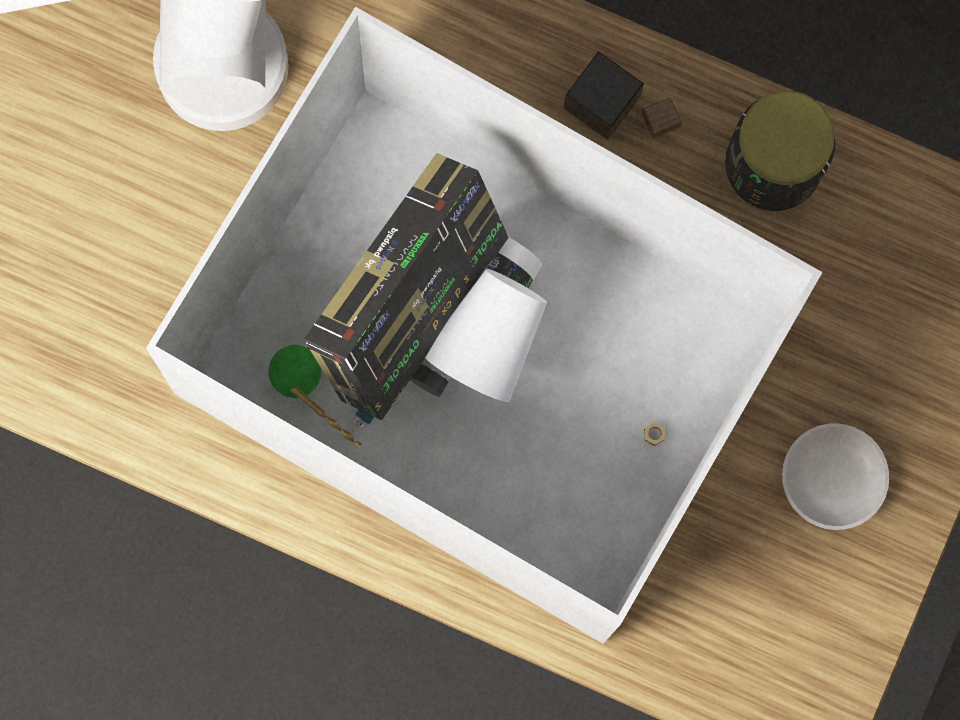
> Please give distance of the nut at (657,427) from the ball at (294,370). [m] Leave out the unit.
0.3
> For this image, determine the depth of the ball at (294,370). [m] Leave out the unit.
2.2
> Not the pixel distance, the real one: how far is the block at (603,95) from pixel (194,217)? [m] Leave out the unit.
0.3
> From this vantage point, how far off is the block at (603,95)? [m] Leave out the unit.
2.3
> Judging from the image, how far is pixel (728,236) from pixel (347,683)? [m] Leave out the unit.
1.0
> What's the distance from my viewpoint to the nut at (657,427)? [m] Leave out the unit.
2.2
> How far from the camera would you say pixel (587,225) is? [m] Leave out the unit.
2.3
